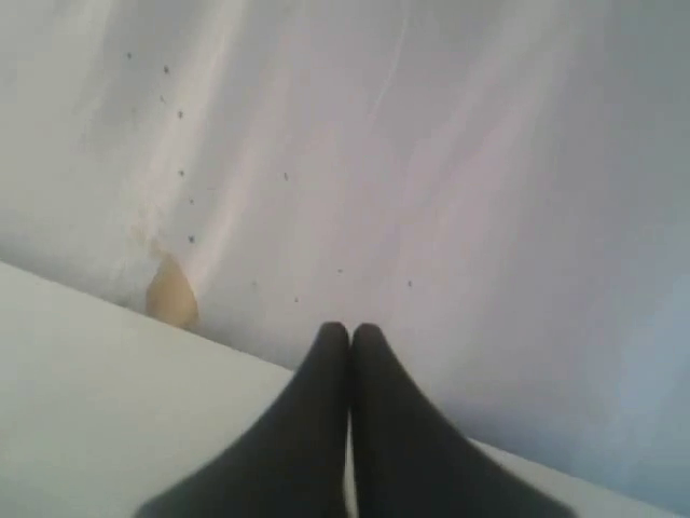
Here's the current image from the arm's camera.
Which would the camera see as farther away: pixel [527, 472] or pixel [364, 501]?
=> Pixel [527, 472] is more distant.
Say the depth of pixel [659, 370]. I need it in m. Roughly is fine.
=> It's roughly 0.58 m from the lens.
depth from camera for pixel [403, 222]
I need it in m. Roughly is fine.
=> Close to 0.66 m.
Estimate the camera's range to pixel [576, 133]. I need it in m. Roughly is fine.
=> Roughly 0.55 m from the viewpoint.
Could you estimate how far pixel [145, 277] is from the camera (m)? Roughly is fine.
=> I'd estimate 0.89 m.
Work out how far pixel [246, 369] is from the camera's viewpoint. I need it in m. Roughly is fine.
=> I'd say 0.78 m.
